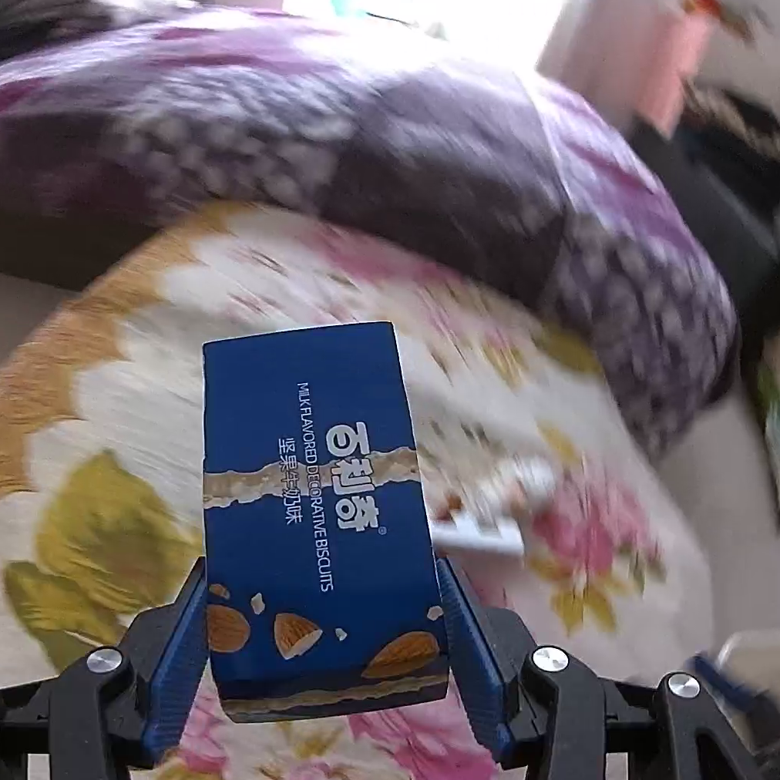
Q1. So how far away from us is the blue biscuit box at pixel [322, 617] in this picture (centimetres)?
A1. 10.1

Q2. Before I pick it up, is the blue biscuit box at pixel [322, 617] wider than 3 cm?
A2. Yes.

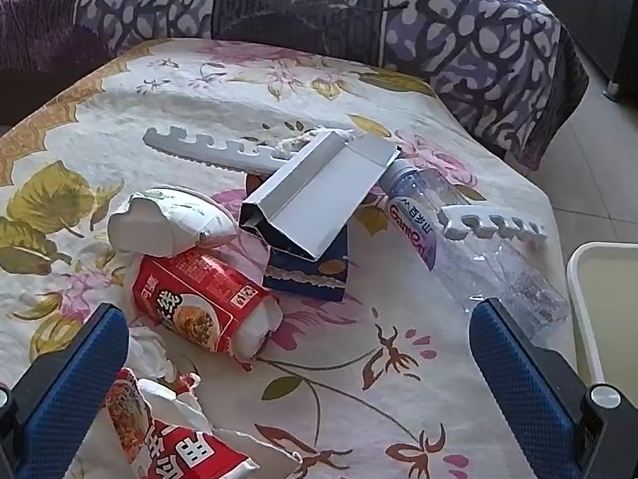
Q3. So how far away from us is the crushed red noodle cup at pixel [188, 293] in this picture (centimetres)?
A3. 25.6

Q4. Before I pick it up, is the crushed red noodle cup at pixel [188, 293] wider than 2 cm?
A4. Yes.

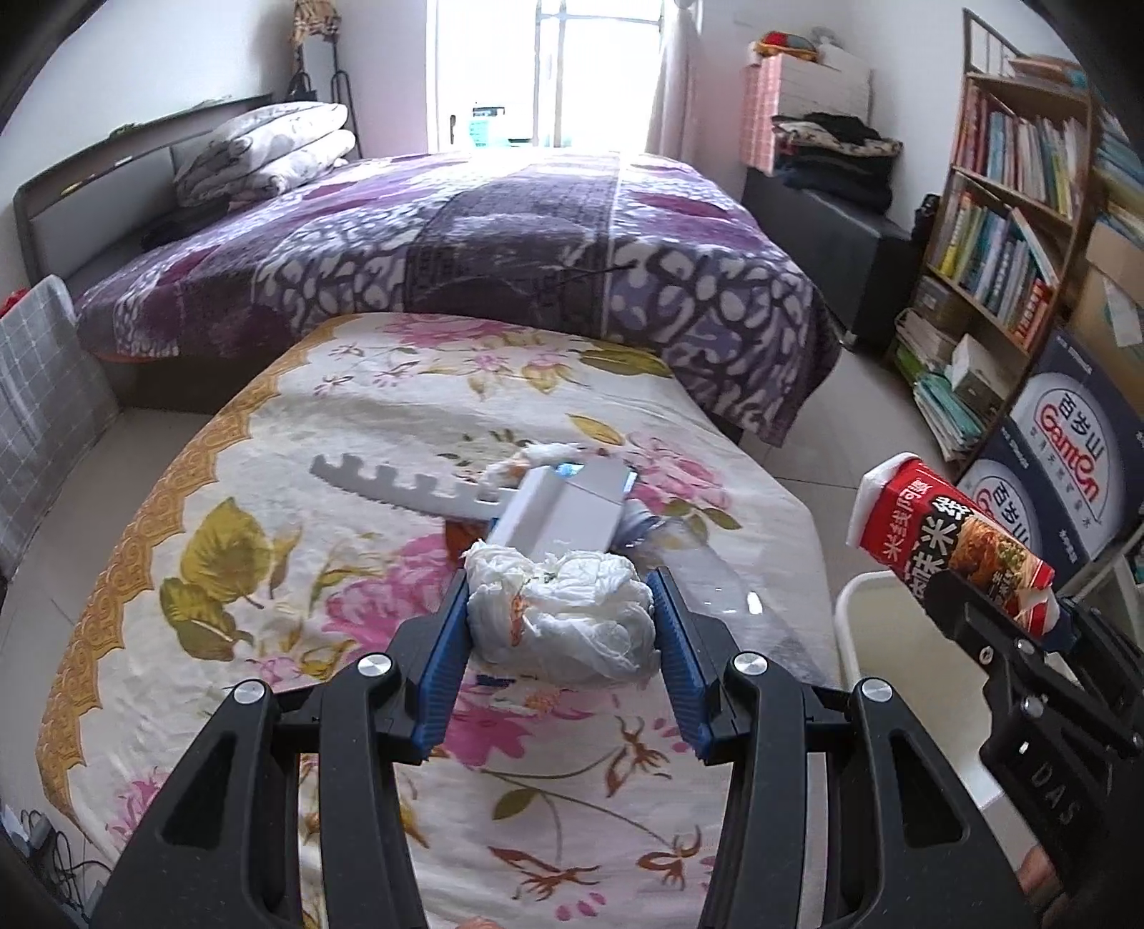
Q5. So how far away from us is the white plastic bag at pixel [570, 620] in this picture (centimetres)?
A5. 9.0

Q6. Before I pick it up, is the white plastic bag at pixel [570, 620] wider than 9 cm?
A6. No.

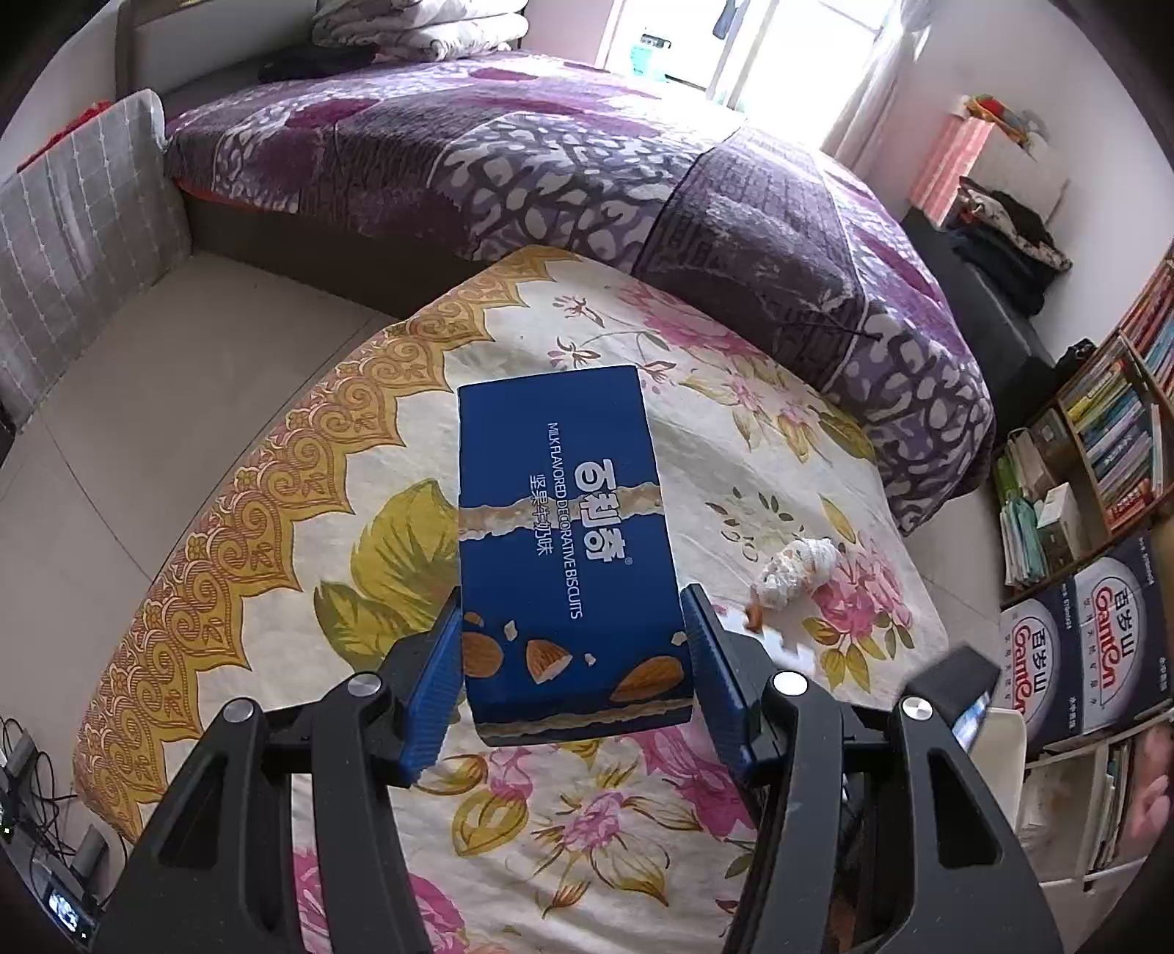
Q7. So how far away from us is the blue biscuit box at pixel [572, 643] in this picture (centimetres)?
A7. 10.2

